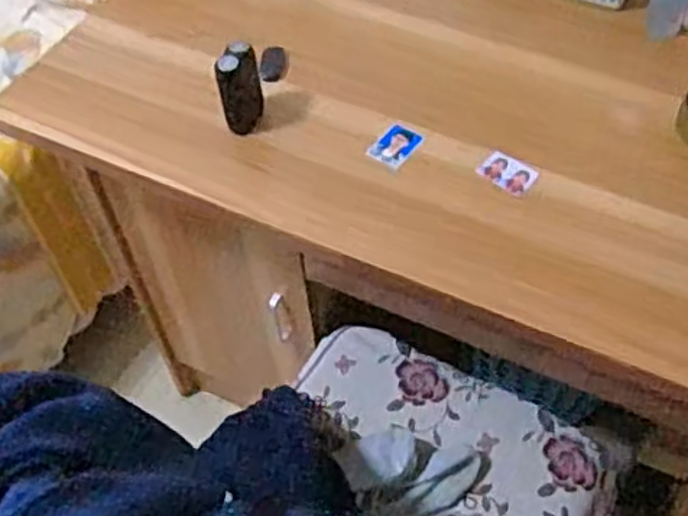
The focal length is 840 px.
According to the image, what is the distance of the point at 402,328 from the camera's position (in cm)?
112.2

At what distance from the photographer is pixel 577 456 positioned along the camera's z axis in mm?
998

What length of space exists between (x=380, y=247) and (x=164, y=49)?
0.356m

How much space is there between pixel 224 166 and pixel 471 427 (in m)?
0.433

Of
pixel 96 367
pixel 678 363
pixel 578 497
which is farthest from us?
pixel 96 367

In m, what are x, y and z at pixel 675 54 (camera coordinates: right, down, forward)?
(0.430, -0.264, 1.056)

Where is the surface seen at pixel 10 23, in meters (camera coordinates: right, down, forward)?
(-0.551, -0.392, 1.482)

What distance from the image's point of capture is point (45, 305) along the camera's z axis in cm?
145.7

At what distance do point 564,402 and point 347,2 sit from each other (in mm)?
594

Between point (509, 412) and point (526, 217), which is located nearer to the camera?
point (526, 217)

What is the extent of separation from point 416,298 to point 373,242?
234 millimetres

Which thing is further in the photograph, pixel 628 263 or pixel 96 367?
pixel 96 367

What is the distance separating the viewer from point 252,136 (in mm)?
919

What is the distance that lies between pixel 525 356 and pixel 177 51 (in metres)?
0.575

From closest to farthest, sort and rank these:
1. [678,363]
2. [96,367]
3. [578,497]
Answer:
[678,363]
[578,497]
[96,367]

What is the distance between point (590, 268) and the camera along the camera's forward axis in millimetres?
865

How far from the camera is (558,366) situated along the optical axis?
1.073 metres

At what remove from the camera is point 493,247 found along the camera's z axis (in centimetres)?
88.3

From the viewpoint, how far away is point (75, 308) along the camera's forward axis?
1.529 meters

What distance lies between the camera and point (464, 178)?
889 mm

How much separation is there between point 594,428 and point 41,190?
0.913 metres

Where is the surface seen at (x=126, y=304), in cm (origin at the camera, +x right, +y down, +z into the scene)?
(-39.9, 8.7, 162.5)

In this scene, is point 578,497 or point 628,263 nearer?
point 628,263
